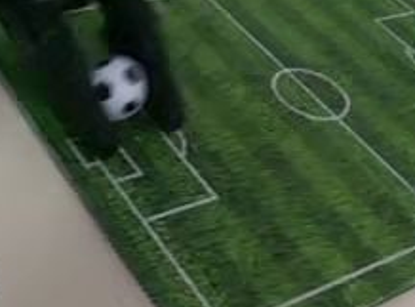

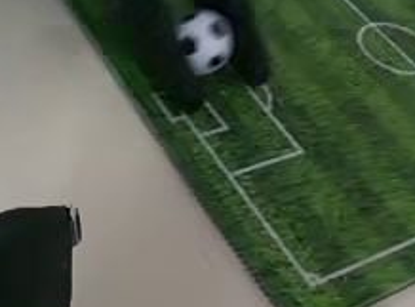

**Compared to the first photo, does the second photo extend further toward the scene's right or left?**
left

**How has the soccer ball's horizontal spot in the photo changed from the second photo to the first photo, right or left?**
left

